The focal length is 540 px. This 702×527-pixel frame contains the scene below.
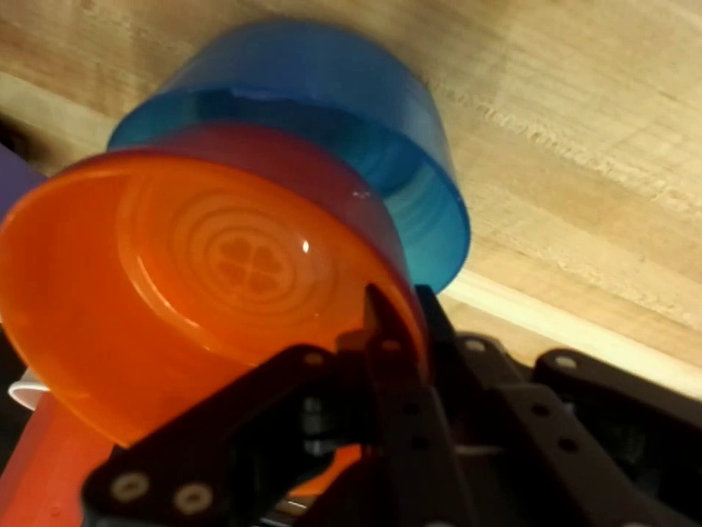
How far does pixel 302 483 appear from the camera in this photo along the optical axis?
0.375ft

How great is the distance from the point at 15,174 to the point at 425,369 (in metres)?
0.191

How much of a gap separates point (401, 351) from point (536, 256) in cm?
13.9

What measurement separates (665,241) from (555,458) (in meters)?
0.168

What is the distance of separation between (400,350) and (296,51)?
0.086 m

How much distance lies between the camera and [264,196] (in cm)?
11.3

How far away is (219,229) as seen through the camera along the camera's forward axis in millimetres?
188

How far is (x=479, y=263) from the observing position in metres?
0.255

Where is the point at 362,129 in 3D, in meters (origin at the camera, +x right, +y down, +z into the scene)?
(0.003, -0.044, 0.177)

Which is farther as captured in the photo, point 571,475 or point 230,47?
point 230,47

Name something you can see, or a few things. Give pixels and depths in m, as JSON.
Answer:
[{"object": "orange bowl", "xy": [247, 264], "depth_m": 0.196}, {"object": "translucent blue bowl", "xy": [306, 61], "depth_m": 0.144}]

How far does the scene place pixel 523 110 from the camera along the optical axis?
0.595ft

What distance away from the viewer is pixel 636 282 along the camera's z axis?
0.812ft

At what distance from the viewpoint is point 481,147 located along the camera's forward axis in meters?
0.197

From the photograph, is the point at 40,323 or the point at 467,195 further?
the point at 467,195

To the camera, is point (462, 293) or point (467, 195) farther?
point (462, 293)

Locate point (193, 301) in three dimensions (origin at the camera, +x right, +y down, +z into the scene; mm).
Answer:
(-60, 15, 201)

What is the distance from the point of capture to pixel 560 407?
0.101 m
